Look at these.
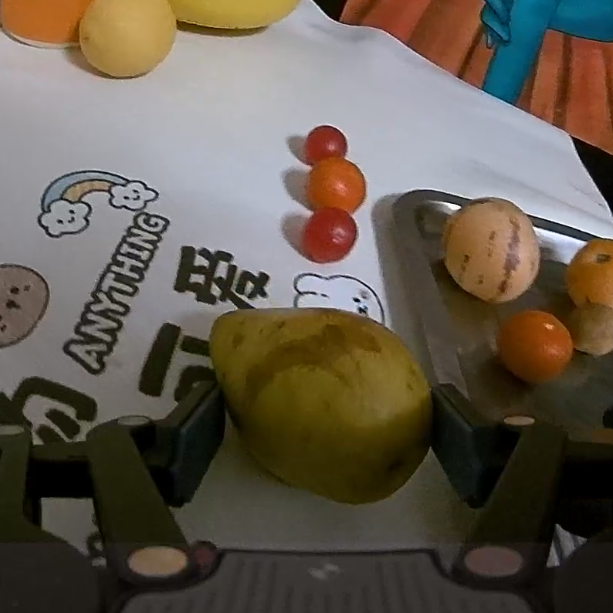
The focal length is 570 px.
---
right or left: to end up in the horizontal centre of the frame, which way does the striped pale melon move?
Left

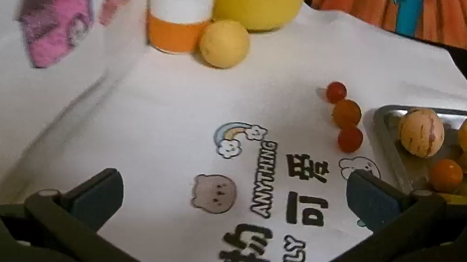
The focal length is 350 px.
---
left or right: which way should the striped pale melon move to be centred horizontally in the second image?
Left

